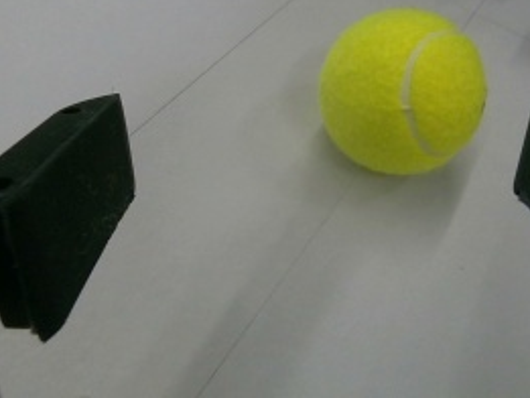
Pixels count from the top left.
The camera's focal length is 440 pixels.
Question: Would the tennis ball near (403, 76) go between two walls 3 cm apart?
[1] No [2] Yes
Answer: 1

